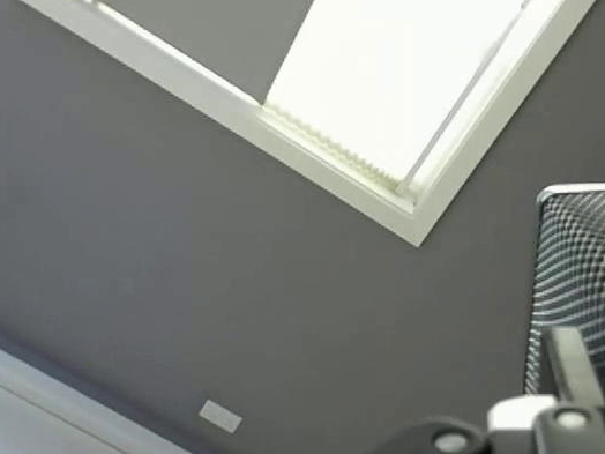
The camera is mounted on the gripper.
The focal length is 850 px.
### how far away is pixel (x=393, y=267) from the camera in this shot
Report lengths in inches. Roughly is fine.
97 inches.

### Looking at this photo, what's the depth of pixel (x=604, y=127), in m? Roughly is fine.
2.00 meters.

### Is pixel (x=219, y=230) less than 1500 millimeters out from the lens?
No.

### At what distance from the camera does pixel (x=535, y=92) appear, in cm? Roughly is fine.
203 centimeters.

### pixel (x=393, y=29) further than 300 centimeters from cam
No.

